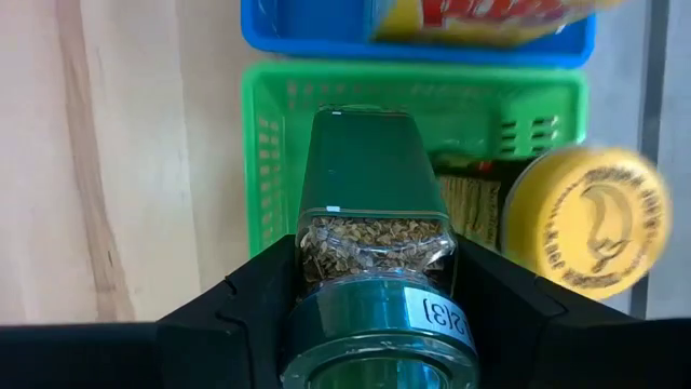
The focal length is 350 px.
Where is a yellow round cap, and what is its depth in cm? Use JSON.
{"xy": [588, 206], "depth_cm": 10.1}
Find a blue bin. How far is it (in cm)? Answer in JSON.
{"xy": [294, 27], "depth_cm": 18.6}
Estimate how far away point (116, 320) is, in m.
0.189
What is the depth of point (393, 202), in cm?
9.2
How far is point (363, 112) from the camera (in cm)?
13.2
